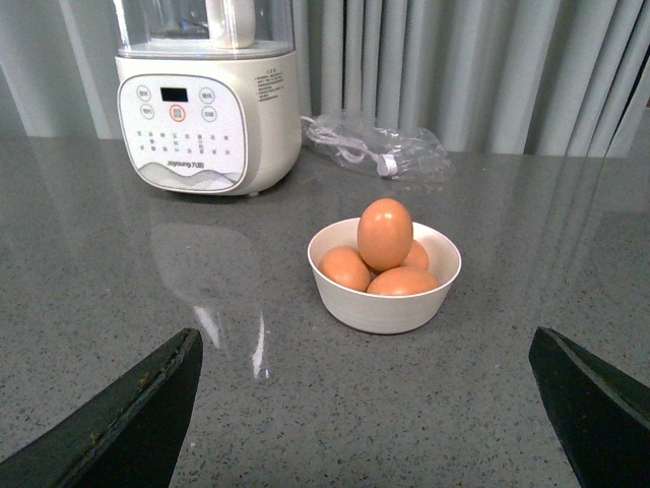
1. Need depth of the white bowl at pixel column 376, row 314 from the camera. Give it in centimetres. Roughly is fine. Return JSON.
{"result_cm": 28}
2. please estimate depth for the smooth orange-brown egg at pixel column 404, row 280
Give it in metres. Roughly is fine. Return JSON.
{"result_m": 0.29}
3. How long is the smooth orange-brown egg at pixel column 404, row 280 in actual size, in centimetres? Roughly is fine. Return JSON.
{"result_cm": 5}
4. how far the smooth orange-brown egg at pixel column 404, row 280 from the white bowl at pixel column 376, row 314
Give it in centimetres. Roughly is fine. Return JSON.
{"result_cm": 3}
